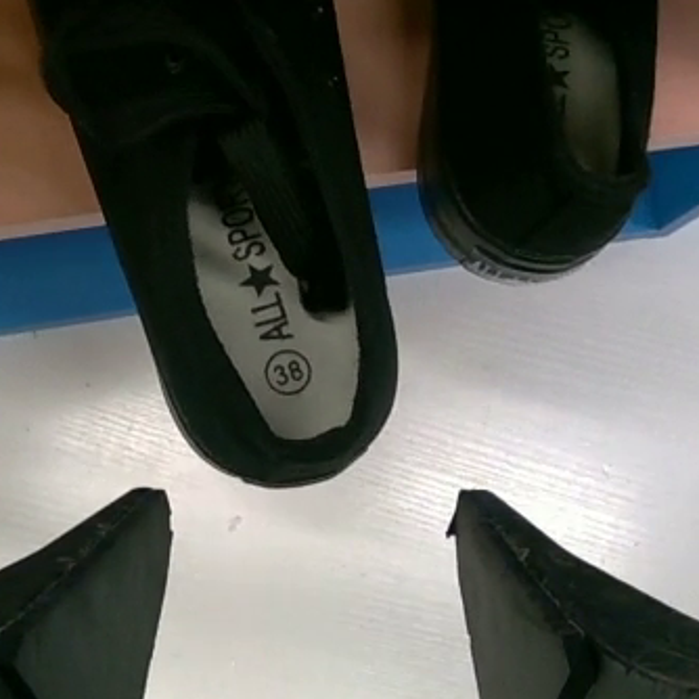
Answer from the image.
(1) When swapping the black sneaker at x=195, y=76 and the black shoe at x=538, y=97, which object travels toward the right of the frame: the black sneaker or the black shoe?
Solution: the black sneaker
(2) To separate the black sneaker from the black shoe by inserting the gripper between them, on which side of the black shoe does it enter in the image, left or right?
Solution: left
